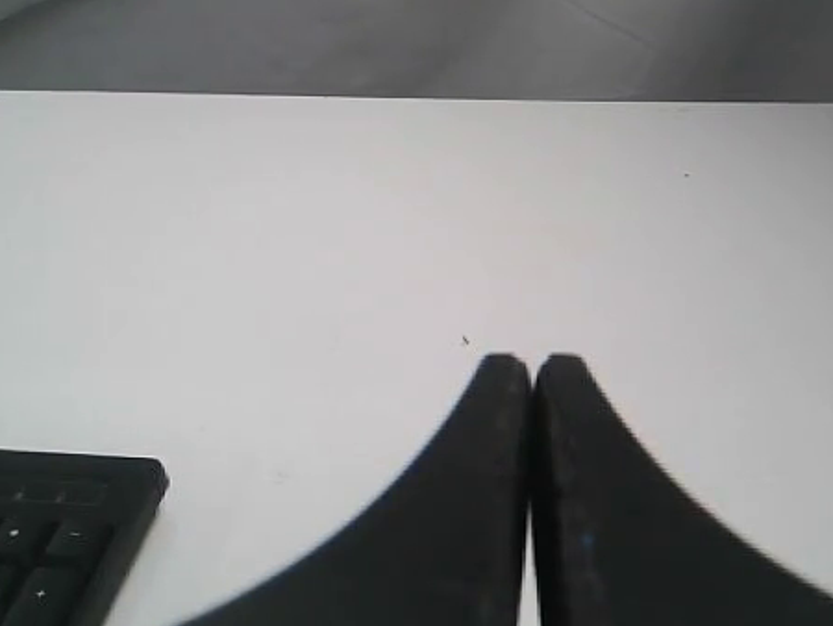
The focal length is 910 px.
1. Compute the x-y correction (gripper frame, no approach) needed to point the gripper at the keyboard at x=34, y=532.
0.162 meters left and 0.133 meters down
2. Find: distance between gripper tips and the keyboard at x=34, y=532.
approx 0.259 meters
